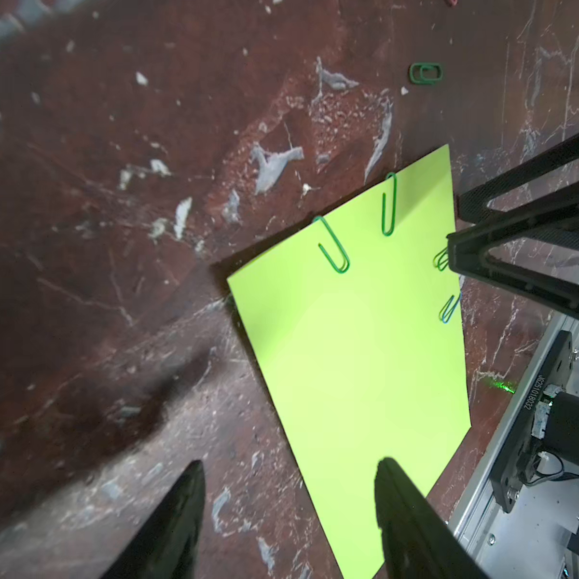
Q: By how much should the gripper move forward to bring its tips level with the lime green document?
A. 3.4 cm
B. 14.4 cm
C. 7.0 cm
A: C
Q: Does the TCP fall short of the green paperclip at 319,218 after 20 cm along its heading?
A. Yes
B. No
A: B
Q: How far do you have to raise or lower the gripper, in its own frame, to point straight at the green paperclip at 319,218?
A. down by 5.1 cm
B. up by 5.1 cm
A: B
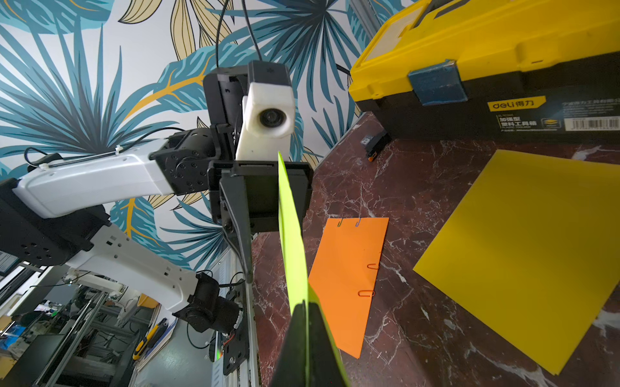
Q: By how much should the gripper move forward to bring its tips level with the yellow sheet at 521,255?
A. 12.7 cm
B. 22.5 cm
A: A
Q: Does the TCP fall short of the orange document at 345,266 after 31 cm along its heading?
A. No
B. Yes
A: A
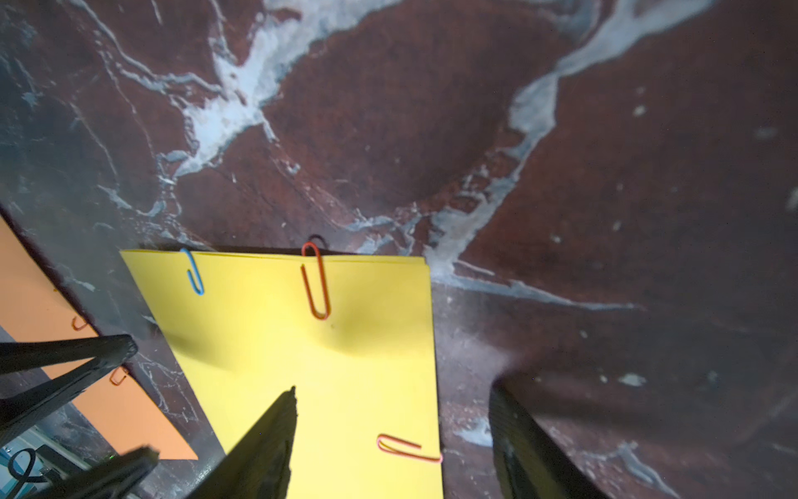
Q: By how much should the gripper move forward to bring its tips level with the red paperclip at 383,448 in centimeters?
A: 1.3 cm
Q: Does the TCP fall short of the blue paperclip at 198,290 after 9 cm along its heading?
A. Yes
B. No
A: B
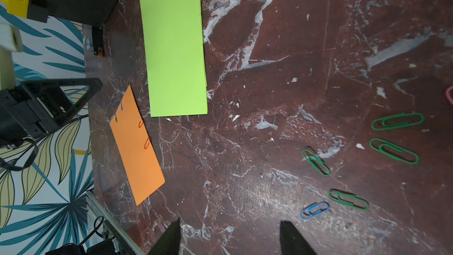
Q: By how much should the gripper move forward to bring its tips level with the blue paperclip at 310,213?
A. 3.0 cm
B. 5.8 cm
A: B
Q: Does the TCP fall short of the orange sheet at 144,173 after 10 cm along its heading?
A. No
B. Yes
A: B
